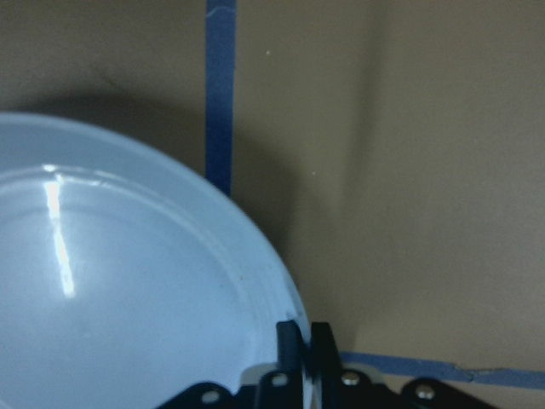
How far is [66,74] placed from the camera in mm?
141

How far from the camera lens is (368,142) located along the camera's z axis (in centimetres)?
14.2

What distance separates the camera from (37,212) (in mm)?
156

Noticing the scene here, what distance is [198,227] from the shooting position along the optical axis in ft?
0.516

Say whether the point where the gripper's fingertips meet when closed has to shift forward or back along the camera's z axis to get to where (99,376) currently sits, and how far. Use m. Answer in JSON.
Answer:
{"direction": "forward", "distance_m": 0.021}

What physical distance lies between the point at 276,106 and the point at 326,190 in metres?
0.036

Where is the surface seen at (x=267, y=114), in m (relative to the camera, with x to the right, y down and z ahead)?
(-0.002, -0.032, 0.141)

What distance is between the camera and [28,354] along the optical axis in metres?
0.179

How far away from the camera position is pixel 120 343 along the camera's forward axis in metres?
0.177

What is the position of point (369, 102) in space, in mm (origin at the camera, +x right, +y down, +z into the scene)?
(33, -36, 137)

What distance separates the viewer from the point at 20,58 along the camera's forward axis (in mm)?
140

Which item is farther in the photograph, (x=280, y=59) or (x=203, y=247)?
(x=203, y=247)

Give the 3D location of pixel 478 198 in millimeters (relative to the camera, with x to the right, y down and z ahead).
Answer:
(76, -3, 146)

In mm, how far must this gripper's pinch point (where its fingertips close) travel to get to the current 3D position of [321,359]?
33

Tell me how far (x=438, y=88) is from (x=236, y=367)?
0.455 ft

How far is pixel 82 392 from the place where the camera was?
18.4 centimetres

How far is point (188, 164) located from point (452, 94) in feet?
0.318

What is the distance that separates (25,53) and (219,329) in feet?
0.425

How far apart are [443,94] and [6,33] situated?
0.502 feet

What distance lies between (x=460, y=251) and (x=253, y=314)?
0.285 feet

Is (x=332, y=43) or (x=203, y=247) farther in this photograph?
(x=203, y=247)

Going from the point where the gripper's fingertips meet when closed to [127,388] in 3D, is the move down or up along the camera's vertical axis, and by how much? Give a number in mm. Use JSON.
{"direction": "down", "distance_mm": 27}

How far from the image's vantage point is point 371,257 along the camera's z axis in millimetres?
157

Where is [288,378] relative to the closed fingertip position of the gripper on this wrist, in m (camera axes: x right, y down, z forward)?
(-0.008, -0.008, -0.047)
